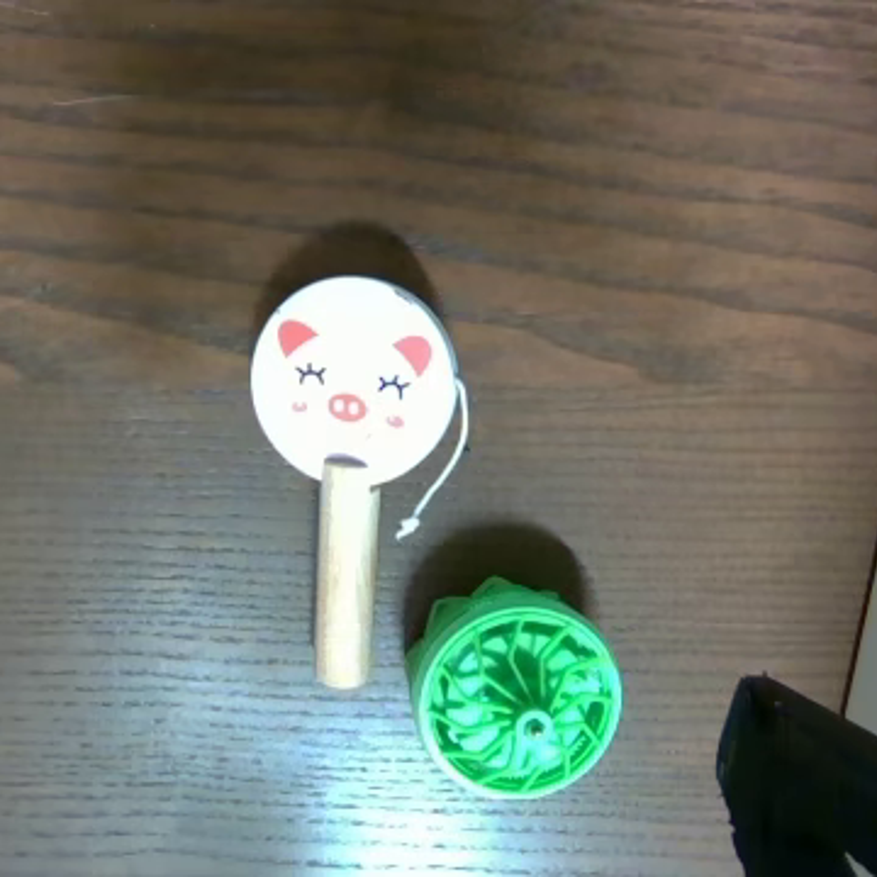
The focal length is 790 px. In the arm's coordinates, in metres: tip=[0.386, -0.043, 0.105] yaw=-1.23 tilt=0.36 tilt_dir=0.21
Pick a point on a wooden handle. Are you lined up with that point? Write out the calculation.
Wooden handle: pixel (352, 498)
Where the gripper would land: (307, 522)
Offset right in the image ≈ 0.010 m
Offset up in the image ≈ 0.010 m
Image right, in the arm's axes = (cos(yaw), sin(yaw)) = (cos(-1.23), sin(-1.23)) = (0.334, -0.942)
Image up, in the arm's axes = (-sin(yaw), cos(yaw)) = (0.942, 0.334)
Move = offset right × image right + offset up × image up = 0.010 × (0.334, -0.942) + 0.010 × (0.942, 0.334) = (0.013, -0.006) m
Target = tip + move = (0.386, -0.043) + (0.013, -0.006) = (0.399, -0.049) m
Distance to move = √(0.013² + (-0.006)²) = 0.014 m
Lined up (within 0.02 m)? 0.014 < 0.02, so yes
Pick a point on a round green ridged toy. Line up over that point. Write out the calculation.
Round green ridged toy: pixel (512, 671)
Where the gripper would land: (307, 522)
Offset right in the image ≈ 0.049 m
Offset up in the image ≈ -0.031 m
Image right, in the arm's axes = (cos(yaw), sin(yaw)) = (cos(-1.23), sin(-1.23)) = (0.334, -0.942)
Image up, in the arm's axes = (-sin(yaw), cos(yaw)) = (0.942, 0.334)
Move = offset right × image right + offset up × image up = 0.049 × (0.334, -0.942) + (-0.031) × (0.942, 0.334) = (-0.013, -0.057) m
Target = tip + move = (0.386, -0.043) + (-0.013, -0.057) = (0.373, -0.100) m
Distance to move = √((-0.013)² + (-0.057)²) = 0.058 m
Already lined up (within 0.02 m)? 0.058 ≥ 0.02, so no
